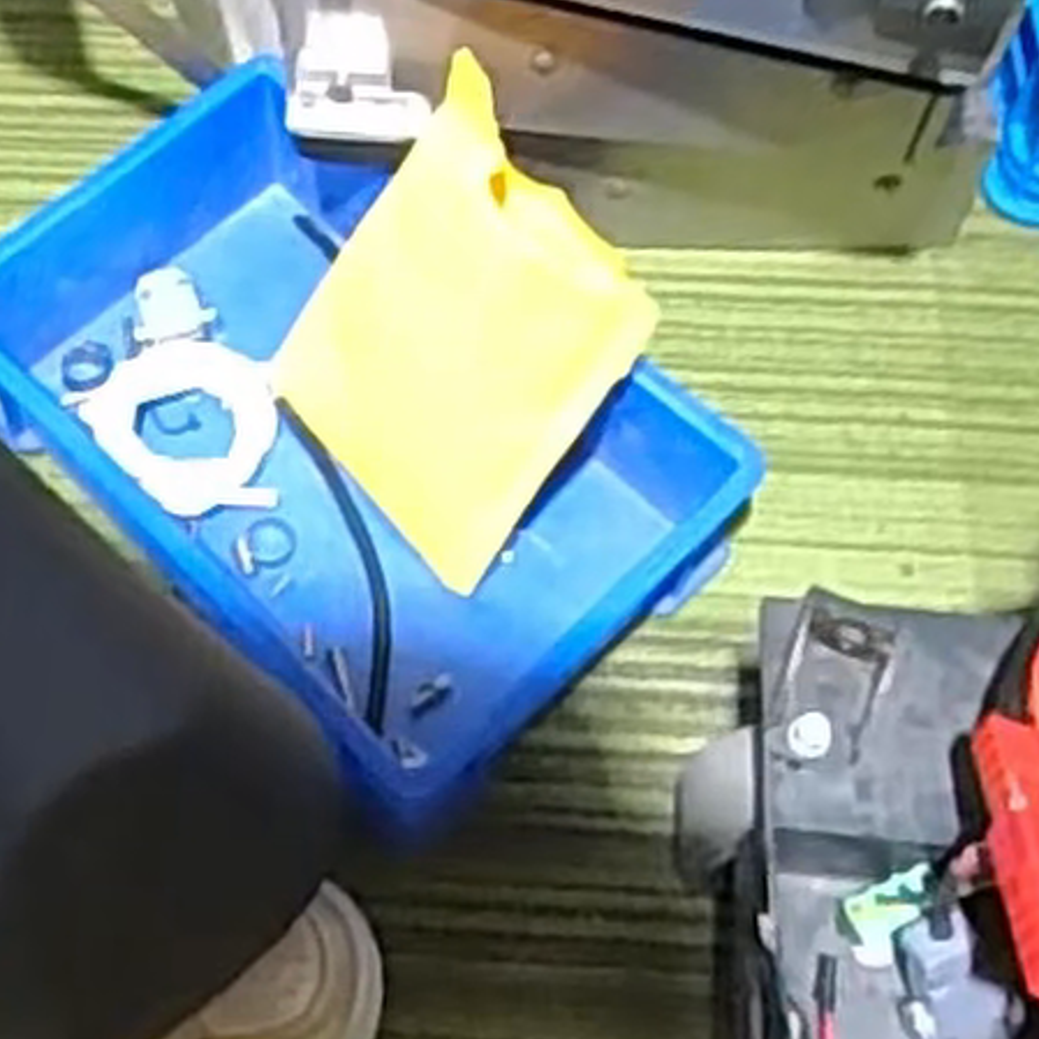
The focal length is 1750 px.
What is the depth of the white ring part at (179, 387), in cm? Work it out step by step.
Edges: (78, 415), (279, 415)
True size ≈ 8.9 cm
Size in pixels = 279 − 78 = 201 px
Depth = focal length × true size / size in pixels = 1750 × 8.9 / 201 = 77.5 cm
